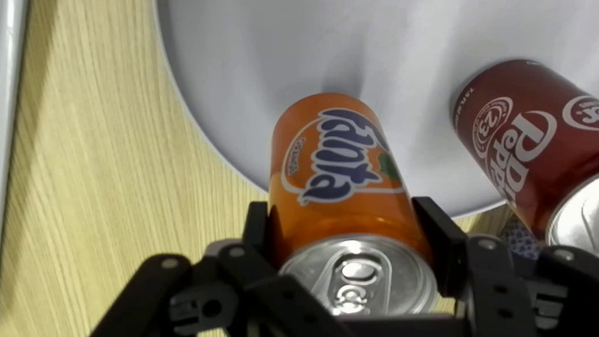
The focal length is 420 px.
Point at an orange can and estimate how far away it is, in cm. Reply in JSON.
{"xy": [343, 226], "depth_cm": 13.0}
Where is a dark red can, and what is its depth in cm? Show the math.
Location: (540, 132)
Endpoints: (519, 217), (594, 97)
Span in pixels = √((594 − 519)² + (217 − 97)²) = 142 px
Real span ≈ 5.8 cm
Depth = focal length × real span ÷ span in pixels = 420 × 5.8 ÷ 142 = 17.2 cm
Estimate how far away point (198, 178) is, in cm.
28.2
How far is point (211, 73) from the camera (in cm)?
23.6
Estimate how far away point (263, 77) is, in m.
0.24
